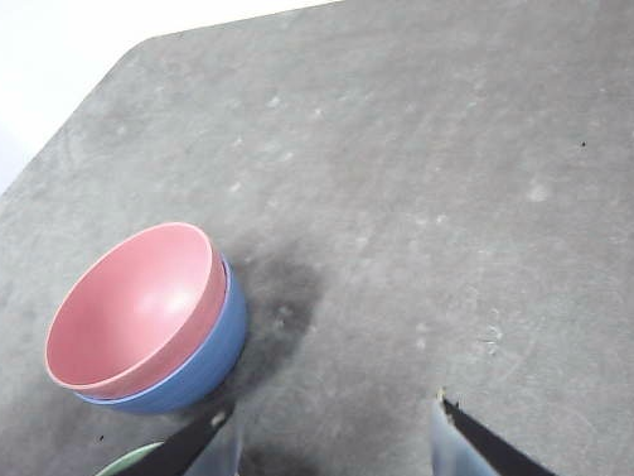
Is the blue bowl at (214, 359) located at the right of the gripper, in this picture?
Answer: No
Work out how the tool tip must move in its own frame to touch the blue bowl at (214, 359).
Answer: Left by 83 millimetres, down by 107 millimetres, forward by 236 millimetres
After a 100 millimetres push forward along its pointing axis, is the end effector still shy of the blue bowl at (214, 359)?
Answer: Yes
